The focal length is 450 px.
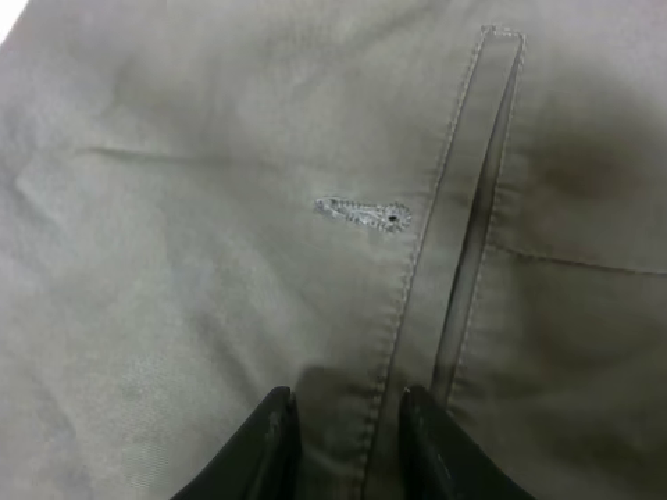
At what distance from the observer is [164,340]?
110mm

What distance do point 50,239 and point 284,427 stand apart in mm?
84

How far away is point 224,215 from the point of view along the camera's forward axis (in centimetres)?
12.0

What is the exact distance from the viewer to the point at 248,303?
0.111 m

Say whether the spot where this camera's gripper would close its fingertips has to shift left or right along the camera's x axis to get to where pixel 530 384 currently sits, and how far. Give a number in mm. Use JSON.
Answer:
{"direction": "right", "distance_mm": 43}

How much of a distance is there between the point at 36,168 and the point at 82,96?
0.025 m

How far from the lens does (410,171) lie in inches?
4.81

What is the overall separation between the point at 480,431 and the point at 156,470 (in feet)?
0.236

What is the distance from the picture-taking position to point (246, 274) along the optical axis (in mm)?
114

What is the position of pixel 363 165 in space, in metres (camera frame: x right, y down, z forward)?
(0.008, -0.023, 0.124)

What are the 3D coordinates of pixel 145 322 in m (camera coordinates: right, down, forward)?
(-0.046, 0.018, 0.112)

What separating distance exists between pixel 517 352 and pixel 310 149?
0.076 m

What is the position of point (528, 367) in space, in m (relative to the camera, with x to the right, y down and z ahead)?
(0.046, 0.028, 0.104)

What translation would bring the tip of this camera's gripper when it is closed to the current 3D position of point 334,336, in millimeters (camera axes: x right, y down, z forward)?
(-2, -14, 11)

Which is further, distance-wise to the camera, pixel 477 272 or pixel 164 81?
pixel 164 81

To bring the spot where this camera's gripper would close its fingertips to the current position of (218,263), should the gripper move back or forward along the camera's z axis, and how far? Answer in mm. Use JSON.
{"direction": "forward", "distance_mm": 20}

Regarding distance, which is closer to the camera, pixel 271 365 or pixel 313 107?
pixel 271 365

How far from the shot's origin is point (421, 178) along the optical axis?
0.396ft

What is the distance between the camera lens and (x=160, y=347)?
109 mm

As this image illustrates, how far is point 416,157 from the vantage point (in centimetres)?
12.3

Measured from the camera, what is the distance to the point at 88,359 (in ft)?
0.365

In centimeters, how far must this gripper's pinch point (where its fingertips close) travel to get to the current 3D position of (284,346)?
2.1

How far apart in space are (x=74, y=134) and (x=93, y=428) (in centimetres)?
8.1

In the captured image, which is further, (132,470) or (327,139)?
(327,139)

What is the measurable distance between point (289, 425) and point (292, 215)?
0.053 metres
